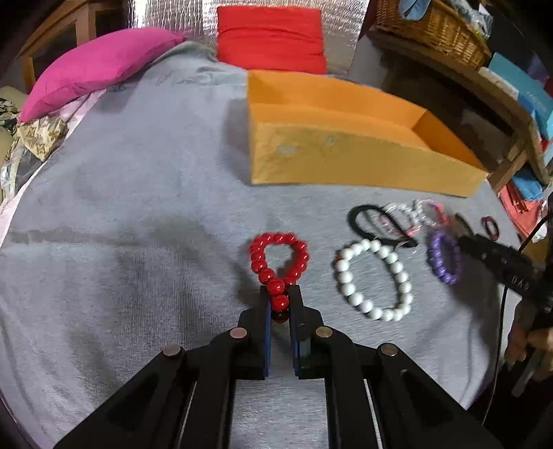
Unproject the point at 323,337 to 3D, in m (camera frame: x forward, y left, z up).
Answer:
(0.068, -0.017, -0.041)

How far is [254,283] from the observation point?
140 millimetres

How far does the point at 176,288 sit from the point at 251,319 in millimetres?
76

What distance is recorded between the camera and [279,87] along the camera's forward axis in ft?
0.940

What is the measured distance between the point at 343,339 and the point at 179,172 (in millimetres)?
207

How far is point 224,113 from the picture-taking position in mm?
288

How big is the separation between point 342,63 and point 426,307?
1058 mm

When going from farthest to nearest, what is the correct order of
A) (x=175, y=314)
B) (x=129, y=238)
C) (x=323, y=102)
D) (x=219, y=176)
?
(x=323, y=102) → (x=219, y=176) → (x=129, y=238) → (x=175, y=314)

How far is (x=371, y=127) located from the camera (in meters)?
0.309

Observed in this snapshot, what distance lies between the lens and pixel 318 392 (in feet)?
0.326

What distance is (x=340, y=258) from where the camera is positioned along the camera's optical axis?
0.157 m

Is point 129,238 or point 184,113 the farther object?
point 184,113

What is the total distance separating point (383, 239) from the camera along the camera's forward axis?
16.7 cm

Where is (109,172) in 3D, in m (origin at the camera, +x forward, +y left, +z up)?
(0.193, 0.201, 0.066)

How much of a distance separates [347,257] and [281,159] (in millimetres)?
95

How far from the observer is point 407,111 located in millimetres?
324

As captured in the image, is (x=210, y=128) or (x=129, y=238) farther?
(x=210, y=128)
